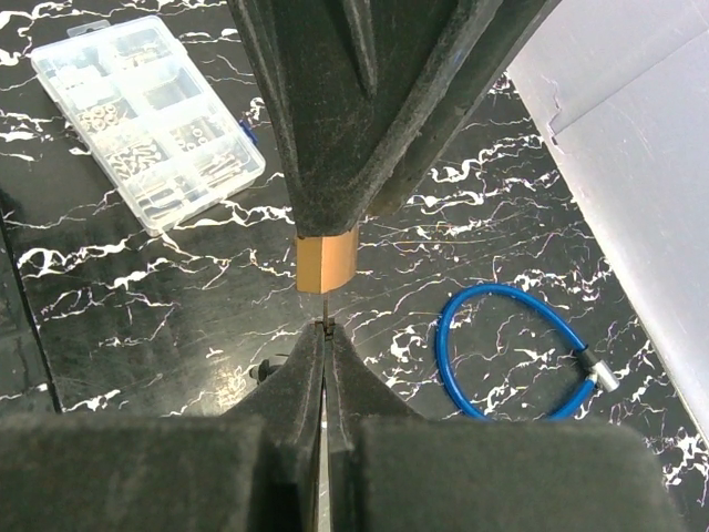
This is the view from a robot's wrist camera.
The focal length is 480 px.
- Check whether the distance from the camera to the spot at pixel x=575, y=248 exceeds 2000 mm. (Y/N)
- N.
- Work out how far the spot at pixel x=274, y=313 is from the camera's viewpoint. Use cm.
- Around 48.2 cm.
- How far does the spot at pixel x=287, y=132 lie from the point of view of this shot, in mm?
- Around 105 mm.
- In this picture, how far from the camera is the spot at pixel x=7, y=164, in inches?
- Around 16.7 in.
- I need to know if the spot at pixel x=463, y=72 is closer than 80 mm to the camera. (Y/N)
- N.
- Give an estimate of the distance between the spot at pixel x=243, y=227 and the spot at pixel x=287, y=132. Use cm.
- Around 40.7 cm.
